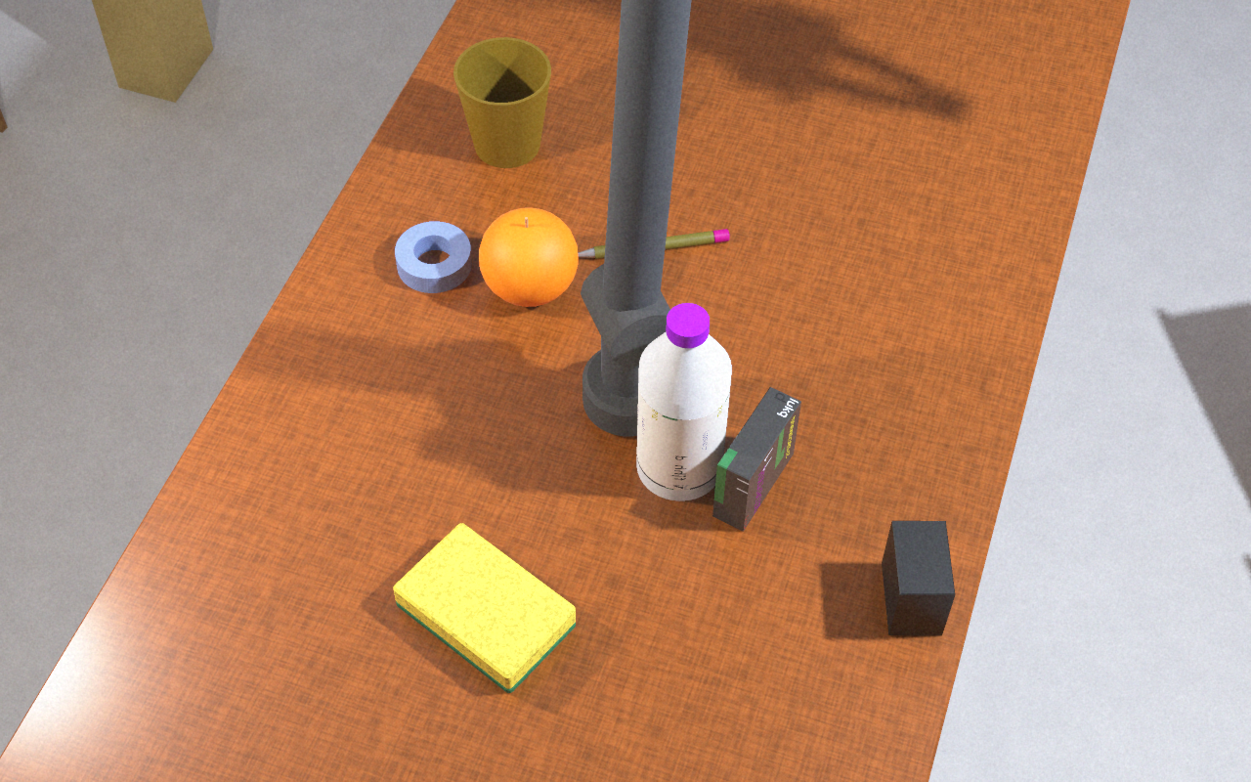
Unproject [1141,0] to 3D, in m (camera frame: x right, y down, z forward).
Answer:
(0.903, -0.684, 3.037)

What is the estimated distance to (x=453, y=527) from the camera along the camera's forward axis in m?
1.312

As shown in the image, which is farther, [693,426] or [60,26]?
[60,26]

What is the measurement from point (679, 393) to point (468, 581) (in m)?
0.206

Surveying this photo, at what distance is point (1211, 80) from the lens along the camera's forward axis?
2919 millimetres

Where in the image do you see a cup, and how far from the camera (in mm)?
(503, 82), 1532 mm

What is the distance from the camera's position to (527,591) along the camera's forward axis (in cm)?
124.9

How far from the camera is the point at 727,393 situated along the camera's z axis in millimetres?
1250

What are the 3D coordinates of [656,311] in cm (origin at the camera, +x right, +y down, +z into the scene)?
(2.2, -5.8, 125.7)

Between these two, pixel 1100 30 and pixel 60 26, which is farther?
pixel 60 26

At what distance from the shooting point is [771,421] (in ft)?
4.212

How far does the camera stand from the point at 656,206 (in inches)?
46.21

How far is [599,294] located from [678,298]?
18.2cm

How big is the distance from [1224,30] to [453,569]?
7.268 feet

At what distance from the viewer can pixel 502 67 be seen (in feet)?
4.991

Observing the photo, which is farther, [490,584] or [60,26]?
[60,26]

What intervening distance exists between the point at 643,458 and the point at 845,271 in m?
0.278

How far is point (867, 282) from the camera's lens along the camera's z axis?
1458 millimetres
